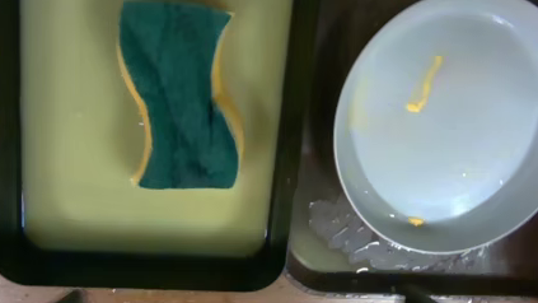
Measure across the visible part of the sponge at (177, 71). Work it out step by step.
True size ~ 11.3 cm
Endpoints: (171, 1), (189, 187)
Size in pixels = sqrt((189 - 171)**2 + (187 - 1)**2) = 187 px
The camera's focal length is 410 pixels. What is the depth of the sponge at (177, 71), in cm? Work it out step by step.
Depth = focal length * true size / size in pixels = 410 * 11.3 / 187 = 24.8 cm
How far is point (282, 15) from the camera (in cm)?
28.0
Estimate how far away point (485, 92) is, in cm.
31.0
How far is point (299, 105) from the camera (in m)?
0.27
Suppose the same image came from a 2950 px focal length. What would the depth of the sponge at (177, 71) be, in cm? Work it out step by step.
Depth = focal length * true size / size in pixels = 2950 * 11.3 / 187 = 178.3 cm
